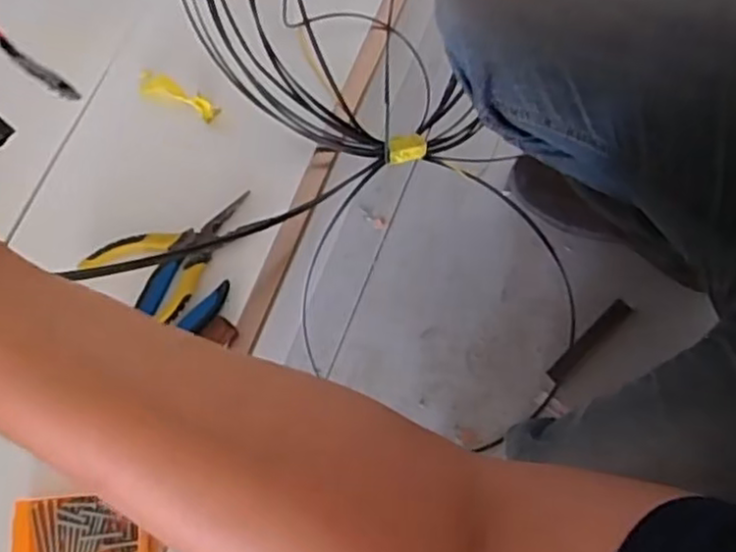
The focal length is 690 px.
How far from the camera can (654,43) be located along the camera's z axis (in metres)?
0.439

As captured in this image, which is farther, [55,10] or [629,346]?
[629,346]

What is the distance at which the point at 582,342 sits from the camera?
756 mm

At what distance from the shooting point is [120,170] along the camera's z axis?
597mm

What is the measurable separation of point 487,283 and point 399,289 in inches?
3.92

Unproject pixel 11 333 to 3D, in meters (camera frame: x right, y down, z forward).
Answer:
(-0.119, 0.019, 0.229)

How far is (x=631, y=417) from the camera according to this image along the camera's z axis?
0.380 meters

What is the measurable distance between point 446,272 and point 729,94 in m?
0.382

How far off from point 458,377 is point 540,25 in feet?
1.364

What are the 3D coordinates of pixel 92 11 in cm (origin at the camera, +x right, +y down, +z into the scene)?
(-23.8, -22.9, 59.3)

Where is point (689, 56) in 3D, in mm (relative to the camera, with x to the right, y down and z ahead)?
(208, -142, 445)

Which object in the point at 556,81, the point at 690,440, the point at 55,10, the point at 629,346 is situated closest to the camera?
the point at 690,440

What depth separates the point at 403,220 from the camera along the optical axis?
0.803 m

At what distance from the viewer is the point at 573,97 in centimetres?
45.8

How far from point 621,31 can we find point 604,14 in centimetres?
1.6

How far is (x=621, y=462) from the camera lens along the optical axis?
1.123ft

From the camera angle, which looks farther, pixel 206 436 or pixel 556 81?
pixel 556 81

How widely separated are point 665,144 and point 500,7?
0.486 feet

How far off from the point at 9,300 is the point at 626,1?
385mm

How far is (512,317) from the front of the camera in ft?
2.523

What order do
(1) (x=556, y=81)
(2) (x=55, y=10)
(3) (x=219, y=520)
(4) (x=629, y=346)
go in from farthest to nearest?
(4) (x=629, y=346) → (2) (x=55, y=10) → (1) (x=556, y=81) → (3) (x=219, y=520)

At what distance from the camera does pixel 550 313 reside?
0.766 m
